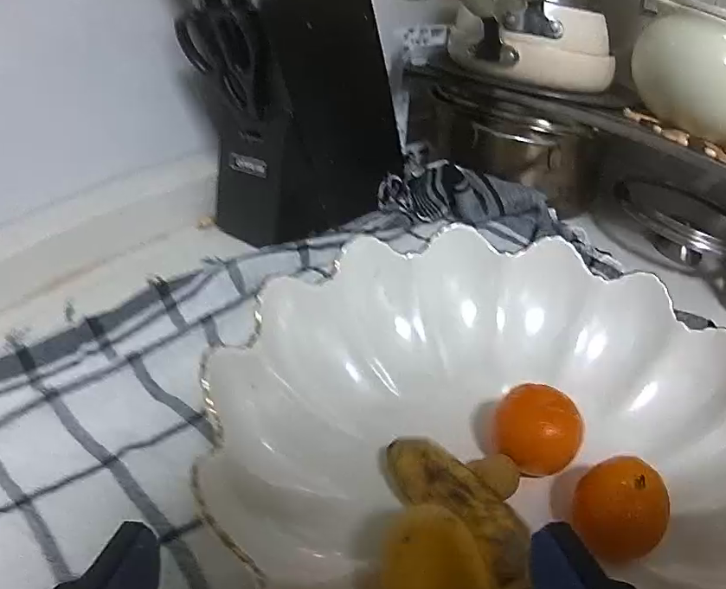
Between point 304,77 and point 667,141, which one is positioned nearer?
point 304,77

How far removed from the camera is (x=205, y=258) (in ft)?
1.360

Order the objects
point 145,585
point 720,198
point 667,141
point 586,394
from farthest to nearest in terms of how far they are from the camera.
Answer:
point 720,198, point 667,141, point 586,394, point 145,585

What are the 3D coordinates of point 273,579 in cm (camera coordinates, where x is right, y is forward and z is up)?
(-2.8, 14.7, -8.8)

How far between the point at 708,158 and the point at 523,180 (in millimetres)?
181

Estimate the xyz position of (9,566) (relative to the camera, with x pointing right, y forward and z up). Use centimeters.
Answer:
(-16.8, 18.6, -12.1)

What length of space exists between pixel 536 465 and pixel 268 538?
0.424 feet

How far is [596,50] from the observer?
447mm

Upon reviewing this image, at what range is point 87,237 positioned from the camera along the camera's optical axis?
395mm

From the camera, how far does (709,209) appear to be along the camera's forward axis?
51.3cm

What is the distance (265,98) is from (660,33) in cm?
35.8

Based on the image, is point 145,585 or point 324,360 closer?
point 145,585

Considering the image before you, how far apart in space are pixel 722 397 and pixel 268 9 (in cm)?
36.3

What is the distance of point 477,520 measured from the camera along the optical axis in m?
0.189

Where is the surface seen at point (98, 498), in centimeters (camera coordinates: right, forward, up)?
(-13.2, 22.6, -9.7)

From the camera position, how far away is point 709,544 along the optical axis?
0.642ft

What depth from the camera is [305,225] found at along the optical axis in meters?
0.431

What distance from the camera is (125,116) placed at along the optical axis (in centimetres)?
39.3

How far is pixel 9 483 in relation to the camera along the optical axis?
224 millimetres

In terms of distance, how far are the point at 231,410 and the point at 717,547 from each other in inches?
9.24

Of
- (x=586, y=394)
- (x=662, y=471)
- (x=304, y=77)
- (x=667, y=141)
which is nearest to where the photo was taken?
(x=662, y=471)

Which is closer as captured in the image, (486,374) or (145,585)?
(145,585)

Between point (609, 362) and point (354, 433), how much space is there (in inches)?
6.35
